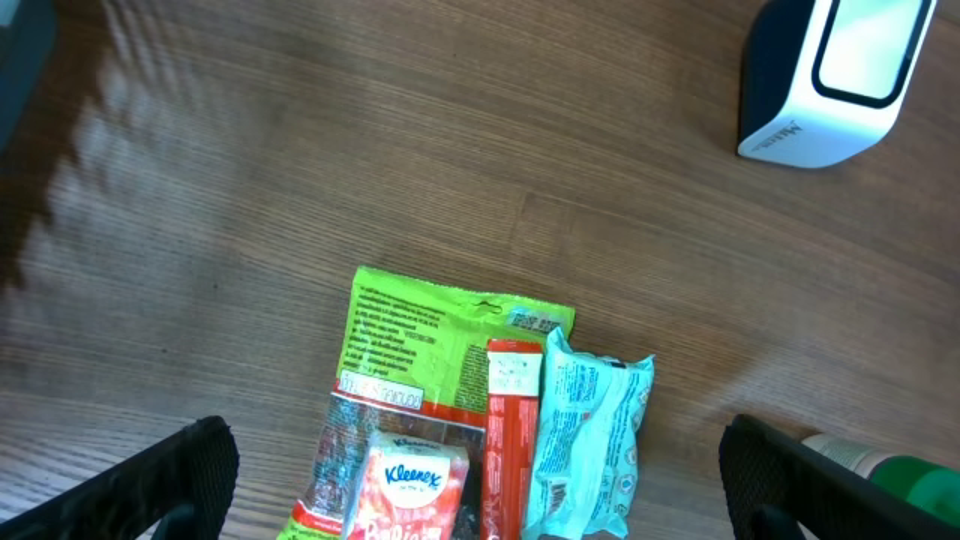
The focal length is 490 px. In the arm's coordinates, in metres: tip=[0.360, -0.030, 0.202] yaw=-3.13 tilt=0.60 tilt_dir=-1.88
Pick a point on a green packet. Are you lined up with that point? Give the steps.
Green packet: pixel (422, 324)
Spot straight below the gripper: (407, 365)
Error right in the image ≈ 0.008 m
Error up in the image ≈ 0.023 m
Image right, in the arm's axes = (cos(yaw), sin(yaw)) = (cos(-3.13), sin(-3.13)) = (-1.000, -0.012)
Image up, in the arm's axes = (-sin(yaw), cos(yaw)) = (0.012, -1.000)
Move = error right * image right + error up * image up = 0.008 * (-1.000, -0.012) + 0.023 * (0.012, -1.000) = (-0.008, -0.023) m
Target = tip + move = (0.360, -0.030) + (-0.008, -0.023) = (0.352, -0.053) m
Length of the move = sqrt((-0.008)^2 + (-0.023)^2) = 0.024 m
Lined up (within 0.02 m)? 0.024 >= 0.02, so no
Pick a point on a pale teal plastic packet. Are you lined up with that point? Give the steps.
Pale teal plastic packet: pixel (594, 387)
Spot straight below the gripper: (407, 365)
Error right in the image ≈ 0.109 m
Error up in the image ≈ -0.013 m
Image right, in the arm's axes = (cos(yaw), sin(yaw)) = (cos(-3.13), sin(-3.13)) = (-1.000, -0.012)
Image up, in the arm's axes = (-sin(yaw), cos(yaw)) = (0.012, -1.000)
Move = error right * image right + error up * image up = 0.109 * (-1.000, -0.012) + (-0.013) * (0.012, -1.000) = (-0.109, 0.012) m
Target = tip + move = (0.360, -0.030) + (-0.109, 0.012) = (0.251, -0.018) m
Length of the move = sqrt((-0.109)^2 + 0.012^2) = 0.110 m
Lined up (within 0.02 m)? 0.110 >= 0.02, so no
